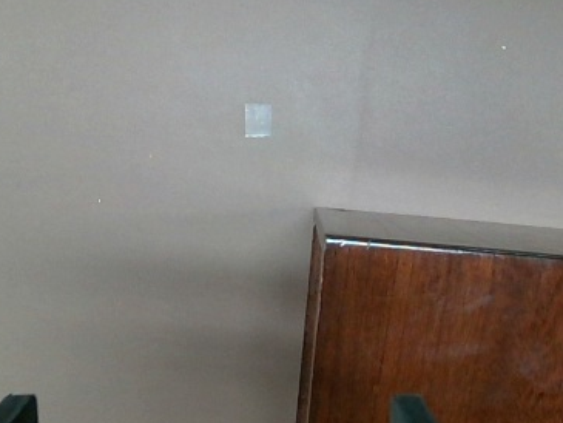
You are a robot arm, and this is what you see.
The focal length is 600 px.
Input: Who's farther from the camera here, the spot at pixel (x=43, y=213) or the spot at pixel (x=344, y=332)?
Output: the spot at pixel (x=43, y=213)
Input: Using depth, how far is the spot at pixel (x=33, y=358) from the spot at pixel (x=525, y=291)? I need it in centimeters.
Output: 45.0 cm
Input: Looking at this photo, what's the depth of the spot at pixel (x=548, y=371)? I need it in centimeters.
Output: 35.0 cm
Input: Distance of the spot at pixel (x=414, y=31) from the lens? I need it in centimeters.
Output: 54.1 cm
